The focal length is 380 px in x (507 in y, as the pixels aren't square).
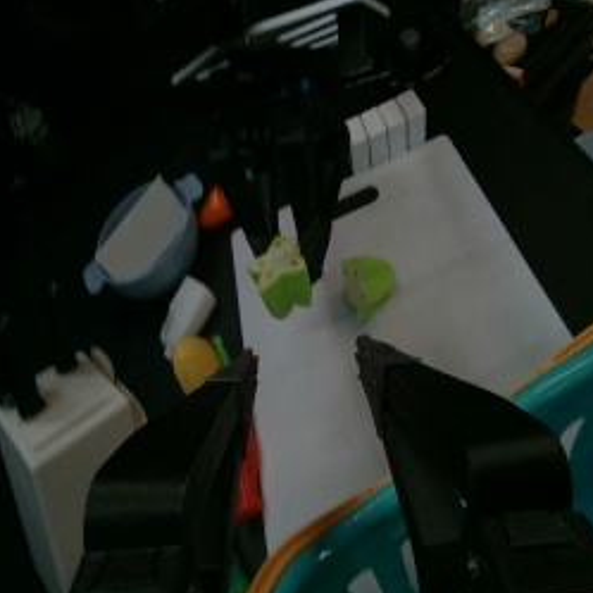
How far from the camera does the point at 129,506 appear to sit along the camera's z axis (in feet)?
0.227

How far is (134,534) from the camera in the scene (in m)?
0.069

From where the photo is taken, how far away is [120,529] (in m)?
0.069

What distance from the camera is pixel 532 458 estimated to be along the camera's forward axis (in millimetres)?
72

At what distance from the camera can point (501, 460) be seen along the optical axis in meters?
0.072

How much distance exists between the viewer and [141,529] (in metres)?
0.069
